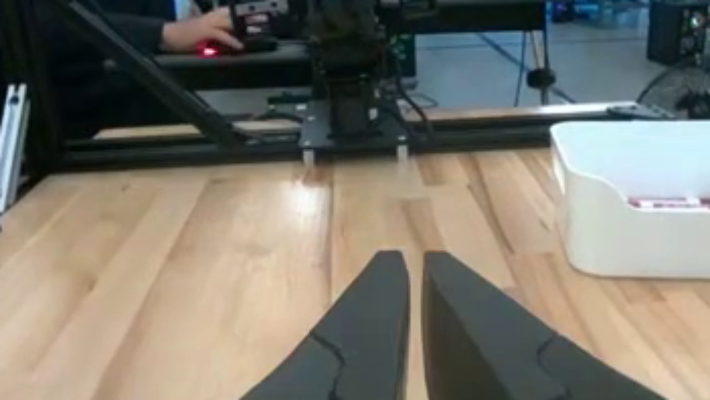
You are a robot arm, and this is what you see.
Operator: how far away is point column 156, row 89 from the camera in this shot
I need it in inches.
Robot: That's 29.3 in.
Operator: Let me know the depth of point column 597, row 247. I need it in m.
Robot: Approximately 0.456 m.
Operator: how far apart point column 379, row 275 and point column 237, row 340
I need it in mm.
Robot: Best guess: 359 mm.
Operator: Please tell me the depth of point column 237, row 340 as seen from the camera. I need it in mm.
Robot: Roughly 436 mm.
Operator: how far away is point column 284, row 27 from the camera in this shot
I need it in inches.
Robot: Close to 23.6 in.
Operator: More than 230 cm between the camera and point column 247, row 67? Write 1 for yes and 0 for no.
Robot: 0
